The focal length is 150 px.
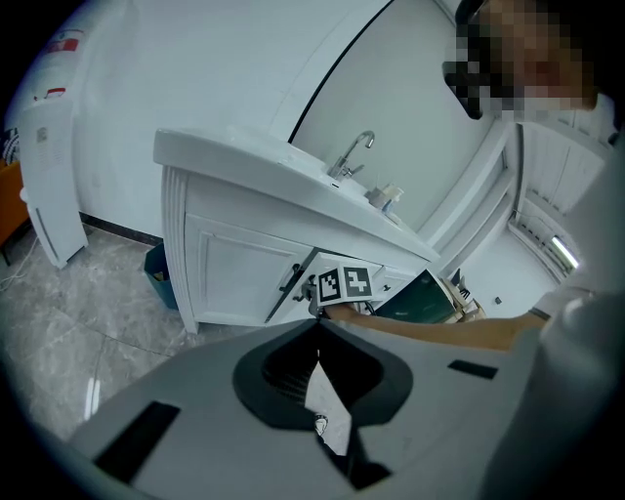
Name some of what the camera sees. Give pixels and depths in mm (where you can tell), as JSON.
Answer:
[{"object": "white appliance", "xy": [44, 186]}, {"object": "blue bin", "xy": [158, 273]}, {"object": "chrome faucet", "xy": [341, 166], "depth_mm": 639}, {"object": "white vanity cabinet", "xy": [234, 273], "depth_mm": 356}]

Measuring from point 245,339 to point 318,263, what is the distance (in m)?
0.318

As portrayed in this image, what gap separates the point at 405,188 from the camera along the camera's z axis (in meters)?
1.065

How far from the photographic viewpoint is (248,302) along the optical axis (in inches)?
18.03

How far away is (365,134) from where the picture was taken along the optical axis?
50.5cm

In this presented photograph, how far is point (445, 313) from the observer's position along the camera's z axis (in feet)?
2.384

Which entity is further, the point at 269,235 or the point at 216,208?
the point at 269,235

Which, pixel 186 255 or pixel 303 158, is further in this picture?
pixel 303 158

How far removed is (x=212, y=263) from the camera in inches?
12.31

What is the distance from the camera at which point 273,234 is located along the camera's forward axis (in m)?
0.307

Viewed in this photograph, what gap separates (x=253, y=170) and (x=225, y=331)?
0.788 metres

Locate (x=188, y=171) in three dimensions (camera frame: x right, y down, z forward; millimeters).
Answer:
(-201, -123, 177)

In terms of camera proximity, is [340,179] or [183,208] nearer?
[183,208]

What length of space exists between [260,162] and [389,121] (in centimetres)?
100.6

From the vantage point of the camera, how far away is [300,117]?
0.614 meters

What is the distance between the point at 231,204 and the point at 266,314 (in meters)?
0.461

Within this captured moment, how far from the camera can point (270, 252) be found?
0.339 meters

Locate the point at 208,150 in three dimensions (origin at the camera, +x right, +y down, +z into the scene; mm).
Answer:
(-139, -128, 147)
